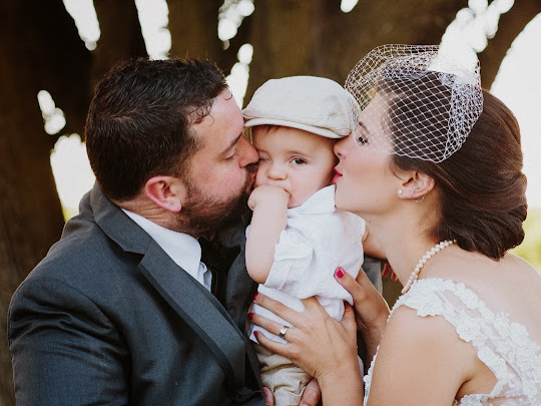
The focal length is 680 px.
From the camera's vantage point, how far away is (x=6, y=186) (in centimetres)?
396

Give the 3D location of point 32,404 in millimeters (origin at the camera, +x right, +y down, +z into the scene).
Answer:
(-825, 699, 2367)

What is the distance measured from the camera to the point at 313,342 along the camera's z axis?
109 inches

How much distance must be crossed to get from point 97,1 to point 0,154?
1.08 meters

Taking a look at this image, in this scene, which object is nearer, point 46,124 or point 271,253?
point 271,253

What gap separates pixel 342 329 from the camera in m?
2.93

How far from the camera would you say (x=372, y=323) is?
3.08 m

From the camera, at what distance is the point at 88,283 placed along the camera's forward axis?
252 centimetres

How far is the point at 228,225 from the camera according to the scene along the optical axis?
3061 mm

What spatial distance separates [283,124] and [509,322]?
1.20 meters

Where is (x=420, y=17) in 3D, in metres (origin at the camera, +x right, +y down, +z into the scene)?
(0.81, -1.00, 3.65)

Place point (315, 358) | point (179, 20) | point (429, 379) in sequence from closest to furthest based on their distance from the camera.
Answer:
point (429, 379) < point (315, 358) < point (179, 20)

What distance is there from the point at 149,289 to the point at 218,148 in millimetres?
663

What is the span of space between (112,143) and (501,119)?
1.56 m

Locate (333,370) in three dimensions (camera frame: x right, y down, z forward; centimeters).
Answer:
(26, 70, 281)

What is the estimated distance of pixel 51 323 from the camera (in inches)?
95.3

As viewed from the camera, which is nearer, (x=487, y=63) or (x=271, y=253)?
(x=271, y=253)

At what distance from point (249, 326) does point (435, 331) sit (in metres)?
0.89

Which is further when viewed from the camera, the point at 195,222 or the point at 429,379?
the point at 195,222

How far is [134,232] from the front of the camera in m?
2.72

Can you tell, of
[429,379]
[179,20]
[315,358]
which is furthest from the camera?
[179,20]

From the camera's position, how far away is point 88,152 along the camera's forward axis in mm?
2919

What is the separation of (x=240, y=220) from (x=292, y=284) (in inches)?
17.6
